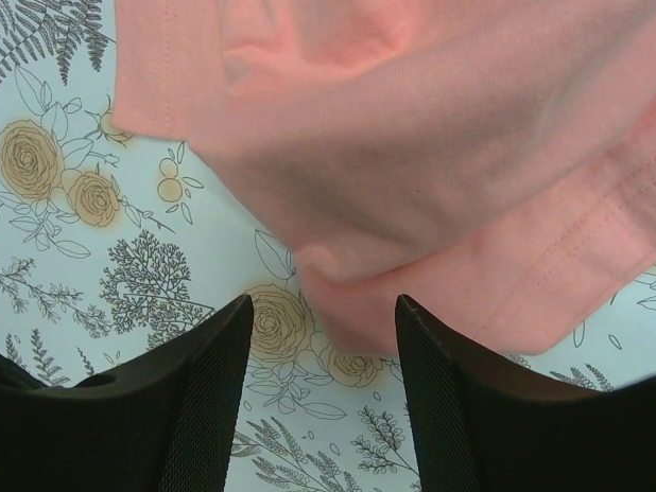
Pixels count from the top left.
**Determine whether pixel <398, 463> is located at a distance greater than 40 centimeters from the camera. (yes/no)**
no

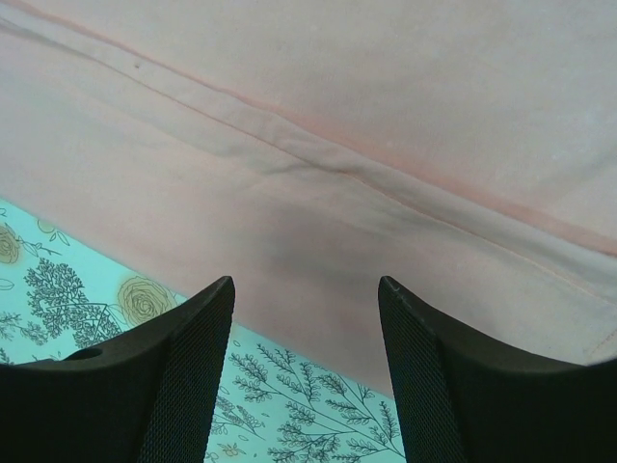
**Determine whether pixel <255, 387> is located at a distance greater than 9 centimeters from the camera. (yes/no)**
yes

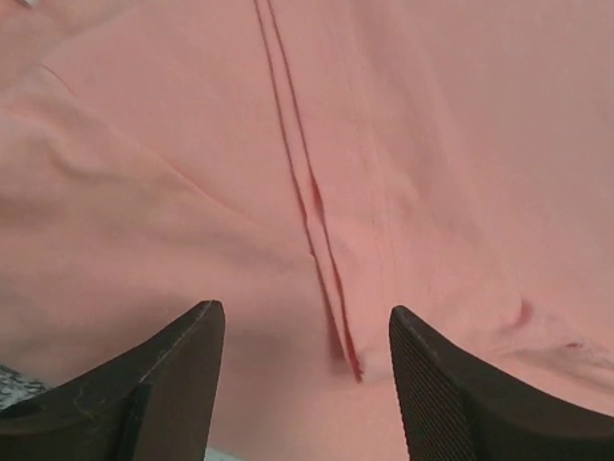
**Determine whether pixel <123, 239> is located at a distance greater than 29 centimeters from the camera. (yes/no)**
no

